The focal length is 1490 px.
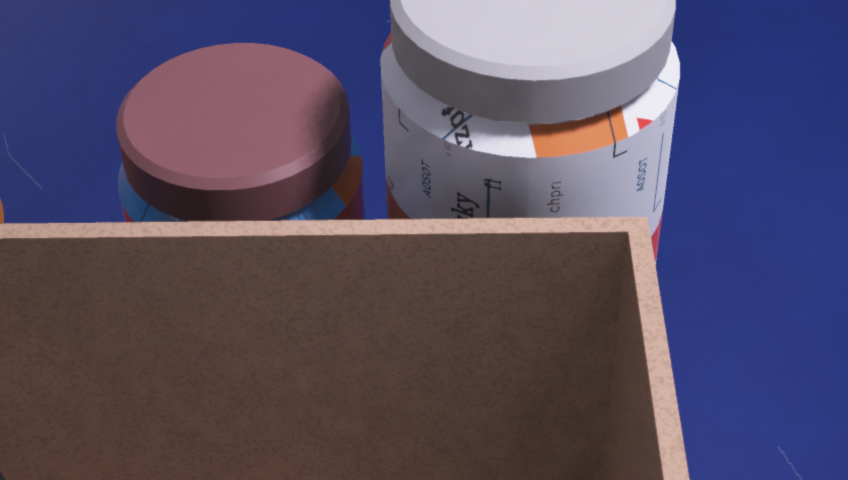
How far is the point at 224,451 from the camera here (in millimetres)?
351

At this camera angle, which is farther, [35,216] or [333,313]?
[35,216]

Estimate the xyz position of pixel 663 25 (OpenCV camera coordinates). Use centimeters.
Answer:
(5.0, -4.5, 31.0)

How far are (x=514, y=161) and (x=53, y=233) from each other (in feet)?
0.315

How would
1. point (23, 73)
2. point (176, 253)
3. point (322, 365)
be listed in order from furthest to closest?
point (23, 73) > point (322, 365) > point (176, 253)

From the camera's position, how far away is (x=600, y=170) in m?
0.315

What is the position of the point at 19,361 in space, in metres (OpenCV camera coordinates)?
(-0.090, 0.027, 0.329)

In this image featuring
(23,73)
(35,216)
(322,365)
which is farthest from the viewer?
(23,73)

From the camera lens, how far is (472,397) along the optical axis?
1.107 ft

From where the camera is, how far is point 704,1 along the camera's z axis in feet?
1.868

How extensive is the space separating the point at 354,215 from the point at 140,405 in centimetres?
7.1

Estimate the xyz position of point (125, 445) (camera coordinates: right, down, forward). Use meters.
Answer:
(-0.070, 0.048, 0.349)

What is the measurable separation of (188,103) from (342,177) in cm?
4.1

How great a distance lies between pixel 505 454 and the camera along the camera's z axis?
35.2cm

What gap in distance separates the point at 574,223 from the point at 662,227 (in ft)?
0.591

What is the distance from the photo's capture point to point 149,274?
0.310 meters

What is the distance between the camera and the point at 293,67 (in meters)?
0.370

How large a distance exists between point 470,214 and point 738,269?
0.166 metres

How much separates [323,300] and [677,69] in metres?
0.093

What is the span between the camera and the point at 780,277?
1.512 ft

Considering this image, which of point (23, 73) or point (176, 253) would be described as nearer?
point (176, 253)

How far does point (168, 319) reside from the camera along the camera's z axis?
0.320 meters
